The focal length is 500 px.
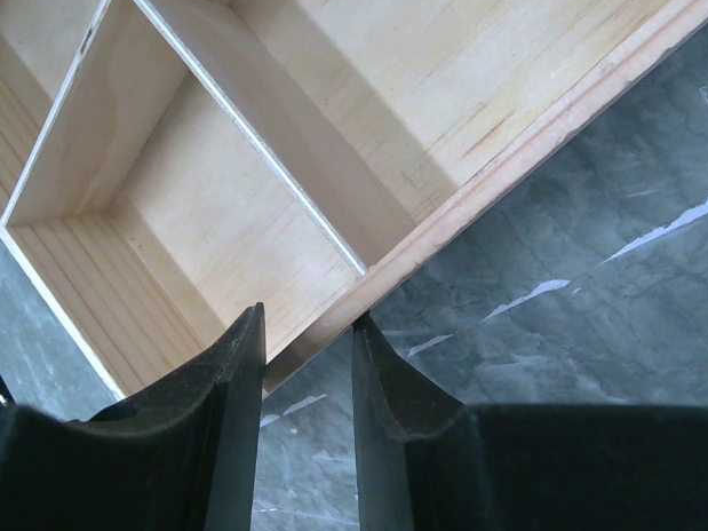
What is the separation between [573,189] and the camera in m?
0.143

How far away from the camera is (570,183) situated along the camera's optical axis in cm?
14.3

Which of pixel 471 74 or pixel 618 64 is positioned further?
pixel 471 74

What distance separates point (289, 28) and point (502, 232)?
0.315ft

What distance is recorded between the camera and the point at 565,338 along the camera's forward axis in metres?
0.153

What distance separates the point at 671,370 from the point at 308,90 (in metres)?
0.138

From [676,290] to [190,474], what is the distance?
0.437 ft

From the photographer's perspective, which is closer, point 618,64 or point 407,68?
point 618,64

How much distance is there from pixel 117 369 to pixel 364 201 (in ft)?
0.356

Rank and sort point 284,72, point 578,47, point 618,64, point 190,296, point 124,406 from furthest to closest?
point 190,296, point 284,72, point 578,47, point 618,64, point 124,406

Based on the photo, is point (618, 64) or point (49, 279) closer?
point (618, 64)

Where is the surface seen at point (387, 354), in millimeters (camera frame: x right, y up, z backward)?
(7, -19, -107)

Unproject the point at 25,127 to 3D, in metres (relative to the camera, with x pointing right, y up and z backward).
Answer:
(-0.150, 0.063, -0.217)

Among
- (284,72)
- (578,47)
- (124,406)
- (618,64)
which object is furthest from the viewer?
(284,72)

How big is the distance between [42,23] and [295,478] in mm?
229

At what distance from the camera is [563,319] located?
0.152m

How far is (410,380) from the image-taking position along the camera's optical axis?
0.092 metres

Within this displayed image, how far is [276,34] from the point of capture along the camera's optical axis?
16.4cm

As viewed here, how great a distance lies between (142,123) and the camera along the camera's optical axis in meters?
0.185

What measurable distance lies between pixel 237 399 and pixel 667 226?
0.119 meters

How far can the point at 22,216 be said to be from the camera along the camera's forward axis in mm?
179

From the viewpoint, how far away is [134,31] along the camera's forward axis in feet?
0.487

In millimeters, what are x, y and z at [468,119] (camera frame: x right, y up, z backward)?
(34, 43, -148)
